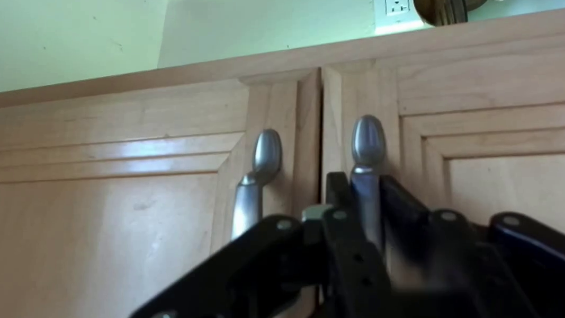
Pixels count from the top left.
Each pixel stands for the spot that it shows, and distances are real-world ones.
need distance the point at column 398, row 153 to the point at column 301, row 298 I get 7.9 centimeters.
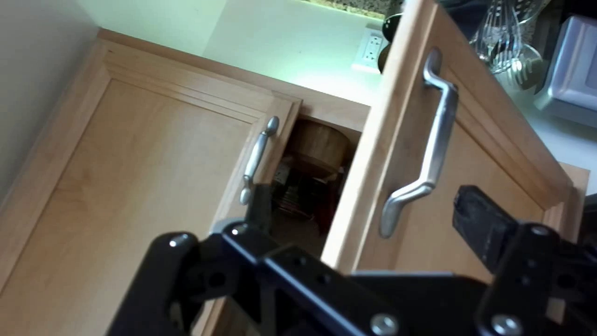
need distance the point at column 277, row 76 to the point at column 319, row 100 I get 39.9 centimeters.
